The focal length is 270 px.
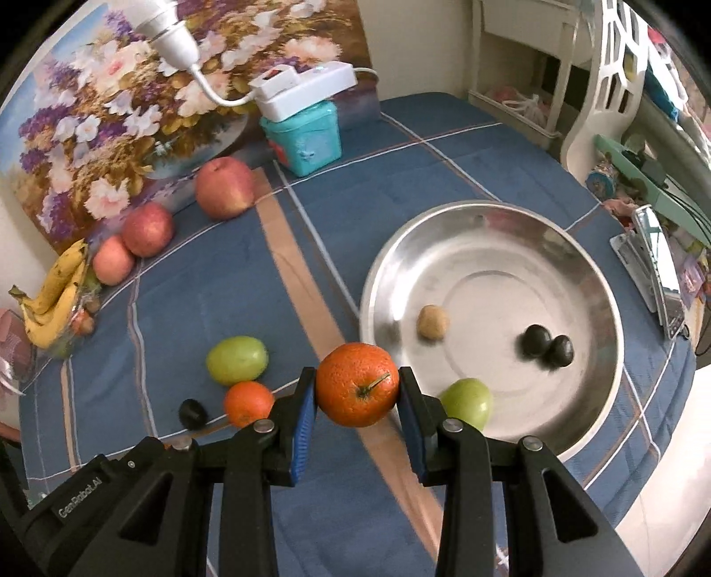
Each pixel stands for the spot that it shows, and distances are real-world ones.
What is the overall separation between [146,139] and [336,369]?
0.387 m

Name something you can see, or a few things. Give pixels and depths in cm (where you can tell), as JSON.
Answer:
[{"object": "steel bowl", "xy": [595, 284]}, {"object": "teal box", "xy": [304, 137], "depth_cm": 27.0}, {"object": "orange", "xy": [358, 384], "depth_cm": 10.3}, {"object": "green fruit", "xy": [237, 359], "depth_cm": 19.1}, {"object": "dark fruit", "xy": [193, 413], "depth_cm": 18.7}, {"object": "flower painting", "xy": [111, 111]}]

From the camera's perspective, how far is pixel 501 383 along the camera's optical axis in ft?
0.611

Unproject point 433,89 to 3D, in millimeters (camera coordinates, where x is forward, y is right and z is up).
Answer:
(417, 164, 445)

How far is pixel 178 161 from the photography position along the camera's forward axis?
28.3 cm

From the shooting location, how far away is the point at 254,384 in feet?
0.612

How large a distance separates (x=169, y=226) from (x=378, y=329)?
30.6 cm

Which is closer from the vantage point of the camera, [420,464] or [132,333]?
[420,464]

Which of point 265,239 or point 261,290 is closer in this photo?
point 261,290

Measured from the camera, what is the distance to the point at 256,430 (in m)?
0.073

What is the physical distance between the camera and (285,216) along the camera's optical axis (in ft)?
0.927

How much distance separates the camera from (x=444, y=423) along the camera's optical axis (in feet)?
0.252

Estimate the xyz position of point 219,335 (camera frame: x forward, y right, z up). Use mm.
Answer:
(233, -126, -29)

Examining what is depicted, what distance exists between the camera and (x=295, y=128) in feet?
0.830

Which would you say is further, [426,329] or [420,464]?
[426,329]

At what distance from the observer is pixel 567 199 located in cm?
26.1

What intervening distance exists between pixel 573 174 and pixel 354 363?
0.451 meters

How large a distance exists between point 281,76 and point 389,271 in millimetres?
238
